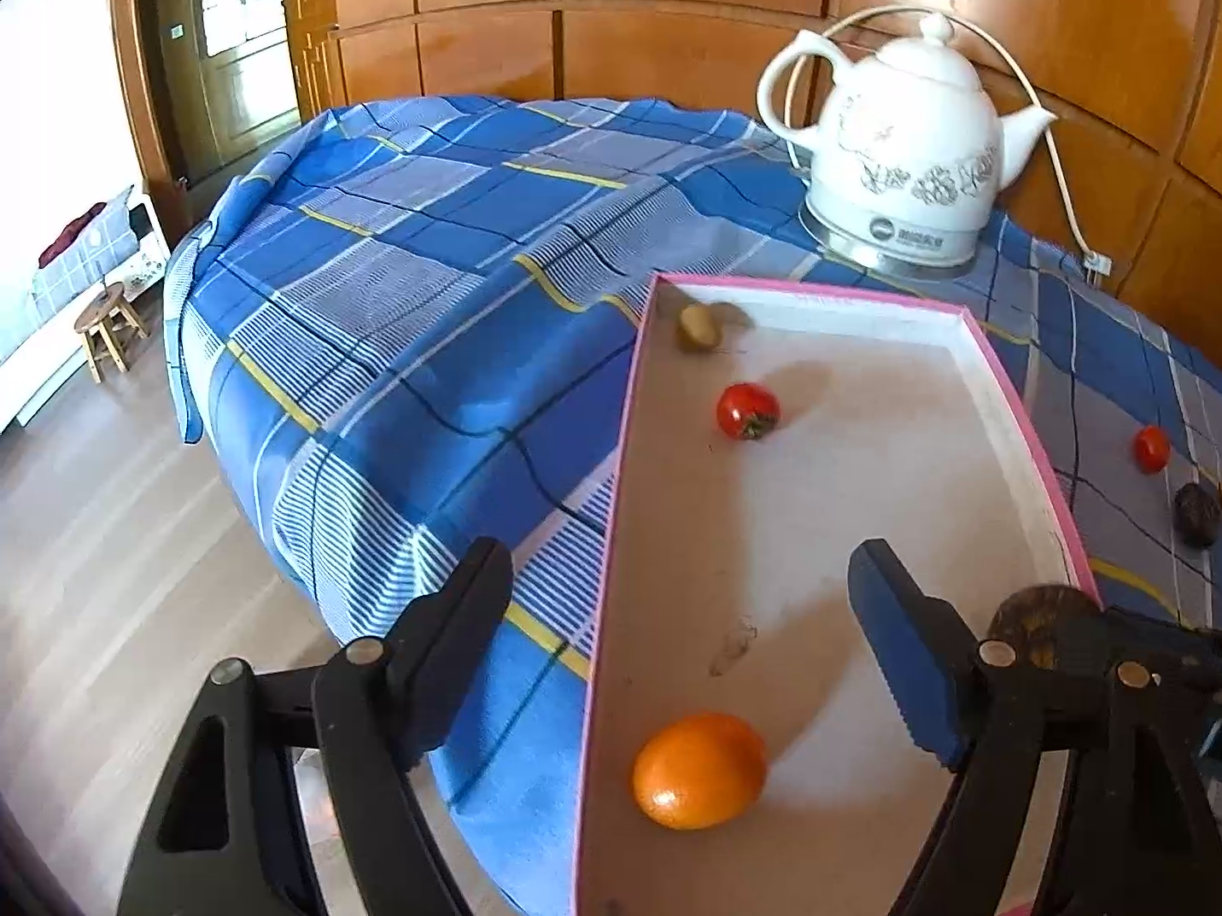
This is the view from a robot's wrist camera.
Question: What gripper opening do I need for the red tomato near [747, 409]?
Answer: 27mm

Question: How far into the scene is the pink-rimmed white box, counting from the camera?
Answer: 242mm

